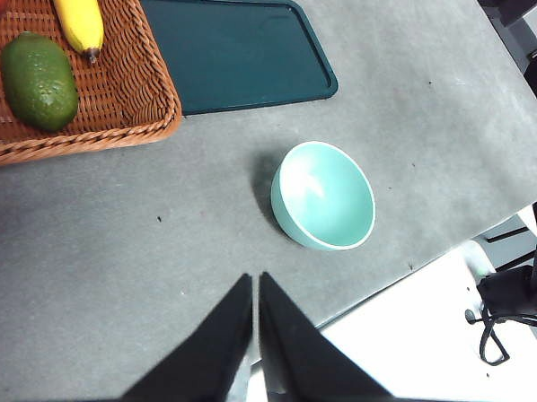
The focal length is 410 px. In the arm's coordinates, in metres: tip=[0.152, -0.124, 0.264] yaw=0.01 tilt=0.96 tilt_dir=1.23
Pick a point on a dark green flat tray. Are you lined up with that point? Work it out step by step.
Dark green flat tray: pixel (233, 50)
Spot straight below the gripper: (118, 370)
Gap right in the image ~ 0.078 m
Gap up in the image ~ 0.363 m
Image right, in the arm's axes = (cos(yaw), sin(yaw)) = (cos(0.01), sin(0.01)) = (1.000, 0.010)
Image up, in the arm's axes = (-sin(yaw), cos(yaw)) = (-0.010, 1.000)
Move = gap right * image right + gap up * image up = 0.078 * (1.000, 0.010) + 0.363 * (-0.010, 1.000) = (0.074, 0.364) m
New position = tip + move = (0.152, -0.124) + (0.074, 0.364) = (0.226, 0.240) m
Length of the move = sqrt(0.074**2 + 0.364**2) = 0.371 m
Lined up (within 0.02 m)? 0.371 >= 0.02, so no
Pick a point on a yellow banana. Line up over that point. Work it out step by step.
Yellow banana: pixel (77, 9)
Spot straight below the gripper: (118, 370)
Gap right in the image ~ -0.092 m
Gap up in the image ~ 0.289 m
Image right, in the arm's axes = (cos(yaw), sin(yaw)) = (cos(0.01), sin(0.01)) = (1.000, 0.010)
Image up, in the arm's axes = (-sin(yaw), cos(yaw)) = (-0.010, 1.000)
Move = gap right * image right + gap up * image up = -0.092 * (1.000, 0.010) + 0.289 * (-0.010, 1.000) = (-0.095, 0.288) m
New position = tip + move = (0.152, -0.124) + (-0.095, 0.288) = (0.057, 0.164) m
Length of the move = sqrt((-0.095)**2 + 0.288**2) = 0.303 m
Lined up before moving (within 0.02 m)? 0.303 >= 0.02, so no
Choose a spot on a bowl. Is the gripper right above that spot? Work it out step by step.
Bowl: pixel (324, 196)
Spot straight below the gripper: (118, 370)
Gap right in the image ~ 0.205 m
Gap up in the image ~ 0.193 m
Image right, in the arm's axes = (cos(yaw), sin(yaw)) = (cos(0.01), sin(0.01)) = (1.000, 0.010)
Image up, in the arm's axes = (-sin(yaw), cos(yaw)) = (-0.010, 1.000)
Move = gap right * image right + gap up * image up = 0.205 * (1.000, 0.010) + 0.193 * (-0.010, 1.000) = (0.203, 0.195) m
New position = tip + move = (0.152, -0.124) + (0.203, 0.195) = (0.355, 0.071) m
Length of the move = sqrt(0.203**2 + 0.195**2) = 0.281 m
Lined up (within 0.02 m)? 0.281 >= 0.02, so no
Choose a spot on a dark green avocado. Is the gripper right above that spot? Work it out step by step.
Dark green avocado: pixel (39, 81)
Spot straight below the gripper: (118, 370)
Gap right in the image ~ -0.101 m
Gap up in the image ~ 0.194 m
Image right, in the arm's axes = (cos(yaw), sin(yaw)) = (cos(0.01), sin(0.01)) = (1.000, 0.010)
Image up, in the arm's axes = (-sin(yaw), cos(yaw)) = (-0.010, 1.000)
Move = gap right * image right + gap up * image up = -0.101 * (1.000, 0.010) + 0.194 * (-0.010, 1.000) = (-0.103, 0.193) m
New position = tip + move = (0.152, -0.124) + (-0.103, 0.193) = (0.049, 0.069) m
Length of the move = sqrt((-0.103)**2 + 0.193**2) = 0.219 m
Lined up (within 0.02 m)? 0.219 >= 0.02, so no
